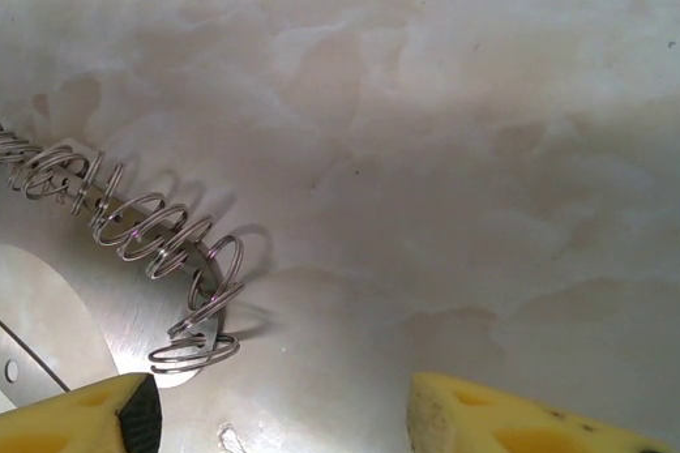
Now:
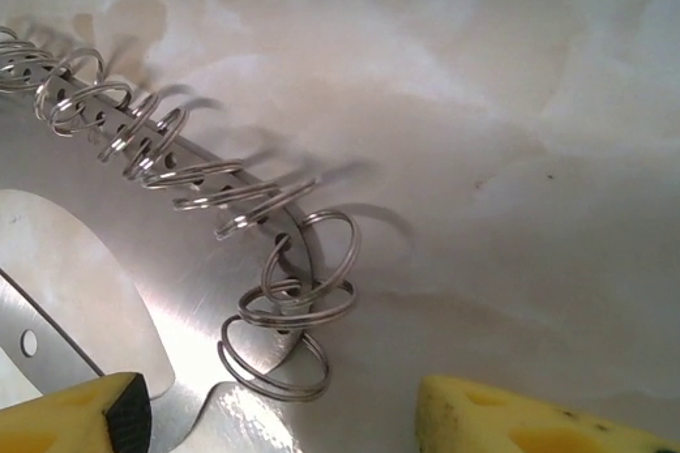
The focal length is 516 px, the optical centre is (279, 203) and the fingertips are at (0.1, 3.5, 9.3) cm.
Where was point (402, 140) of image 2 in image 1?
[263, 161]
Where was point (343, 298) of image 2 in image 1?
[234, 287]
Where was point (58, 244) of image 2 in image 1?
[30, 279]
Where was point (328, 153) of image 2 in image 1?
[216, 178]
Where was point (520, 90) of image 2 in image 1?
[334, 115]
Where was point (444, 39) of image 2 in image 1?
[285, 86]
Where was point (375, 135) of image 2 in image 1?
[245, 160]
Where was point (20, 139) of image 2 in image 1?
[2, 201]
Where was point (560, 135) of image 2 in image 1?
[360, 142]
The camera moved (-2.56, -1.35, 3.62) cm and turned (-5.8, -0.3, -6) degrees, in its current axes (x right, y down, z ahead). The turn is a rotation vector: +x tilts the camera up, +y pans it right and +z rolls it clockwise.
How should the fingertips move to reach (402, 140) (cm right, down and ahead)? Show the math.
Same point in image 1: (263, 161)
Lens distortion: small
Corrected for the turn = (263, 161) rotated by (5.8, 0.3, 6) degrees = (273, 107)
Shift in x = 273 - 402 = -129 px
Pixels from centre = 273 - 279 = -6 px
Depth = (focal length × move right - pixels from centre × move ahead) / shift = (516 × (-2.56) - (-6) × 3.62) / (-129) = (-1320.96 - (-21.72)) / (-129) = -1299.24 / (-129) = 10.1 cm
Right of the camera = (x - centre x) × depth / focal length = (402 - 279) × 10.1 / 516 = 2.4 cm
Down from the camera = (y - centre y) × depth / focal length = (140 - 203) × 10.1 / 516 = -1.2 cm
Offset = (right, down, depth) - fingertips = (2.4, -1.2, 10.1) - (0.1, 3.5, 9.3) = (2.3, -4.7, 0.8) cm
Between the fingers? no
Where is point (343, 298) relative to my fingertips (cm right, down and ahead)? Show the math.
Same point in image 1: (234, 287)
Lens distortion: small
Corrected for the turn = (234, 287) rotated by (5.8, 0.3, 6) degrees = (231, 229)
Shift in x = 231 - 343 = -112 px
Pixels from centre = 231 - 279 = -48 px
Depth = (focal length × move right - pixels from centre × move ahead) / shift = (516 × (-2.56) - (-48) × 3.62) / (-112) = (-1320.96 - (-173.76)) / (-112) = -1147.2 / (-112) = 10.2 cm
Right of the camera = (x - centre x) × depth / focal length = (343 - 279) × 10.2 / 516 = 1.3 cm
Down from the camera = (y - centre y) × depth / focal length = (298 - 203) × 10.2 / 516 = 1.9 cm
Offset = (right, down, depth) - fingertips = (1.3, 1.9, 10.2) - (0.1, 3.5, 9.3) = (1.2, -1.6, 0.9) cm
Between the fingers? no
